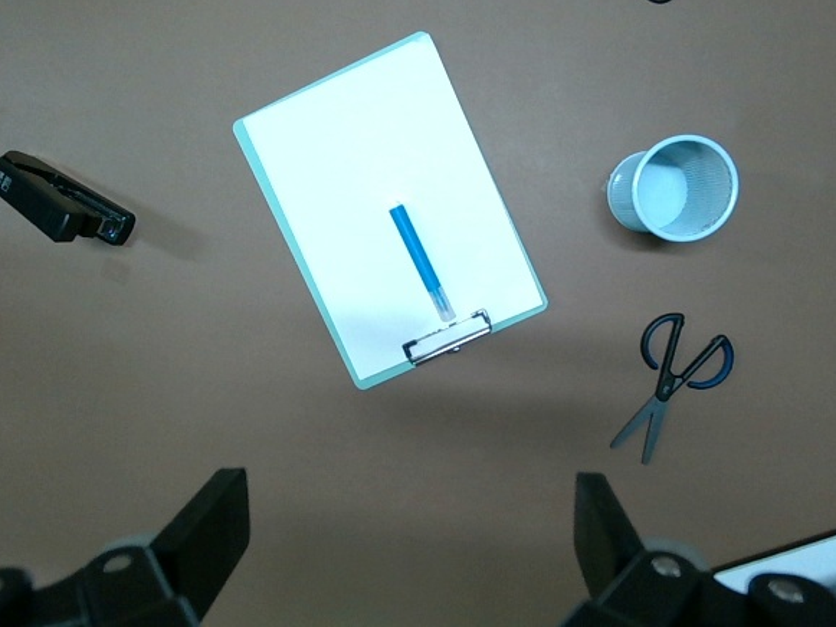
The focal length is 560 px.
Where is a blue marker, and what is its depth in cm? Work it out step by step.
Pixel: (400, 216)
Endpoints: (396, 208), (449, 319)
Size in pixels = √((449 - 396)² + (319 - 208)²) = 123 px
True size ≈ 12.7 cm
Distance = focal length · true size / size in pixels = 560 · 12.7 / 123 = 57.8 cm
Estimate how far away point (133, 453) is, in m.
0.612
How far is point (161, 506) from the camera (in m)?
0.617
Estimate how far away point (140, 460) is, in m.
0.613
